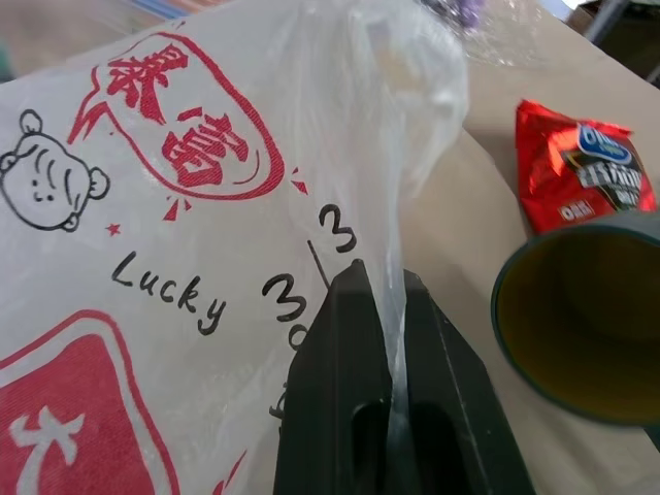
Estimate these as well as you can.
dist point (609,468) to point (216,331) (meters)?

0.220 m

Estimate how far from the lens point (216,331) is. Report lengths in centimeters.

14.2 cm

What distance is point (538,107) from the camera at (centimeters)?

34.4 cm

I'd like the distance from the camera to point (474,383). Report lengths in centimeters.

6.1 cm

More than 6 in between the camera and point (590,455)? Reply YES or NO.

YES

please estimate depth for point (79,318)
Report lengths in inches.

5.8 in

